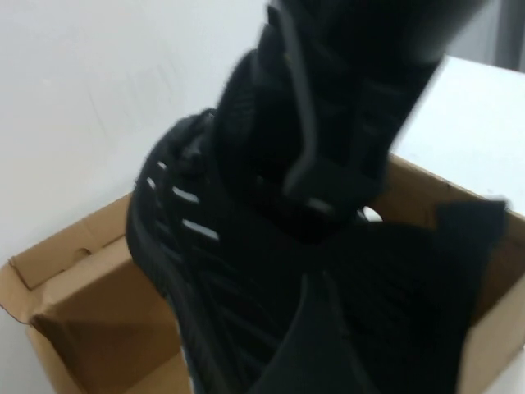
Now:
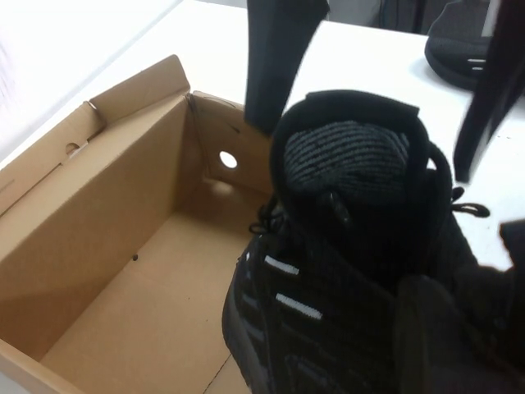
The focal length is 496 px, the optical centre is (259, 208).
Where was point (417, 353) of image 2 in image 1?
on the gripper
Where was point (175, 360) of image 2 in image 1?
out of view
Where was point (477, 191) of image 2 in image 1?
out of view
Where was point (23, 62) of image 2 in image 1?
[189, 85]
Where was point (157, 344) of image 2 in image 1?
out of view
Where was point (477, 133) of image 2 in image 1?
moved
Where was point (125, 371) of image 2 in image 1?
out of view
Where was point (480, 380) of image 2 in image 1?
on the gripper
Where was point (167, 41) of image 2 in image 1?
hidden
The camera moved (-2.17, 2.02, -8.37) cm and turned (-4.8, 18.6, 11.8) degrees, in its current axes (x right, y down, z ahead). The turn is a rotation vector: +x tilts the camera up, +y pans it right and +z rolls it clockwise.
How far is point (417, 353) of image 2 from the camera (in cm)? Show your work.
Match in image 1: it moves with the camera, so can't triangulate
Estimated depth ~ 8.0 cm
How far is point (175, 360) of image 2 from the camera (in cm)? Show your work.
Match in image 1: out of view, so can't triangulate
Estimated depth ~ 47.0 cm
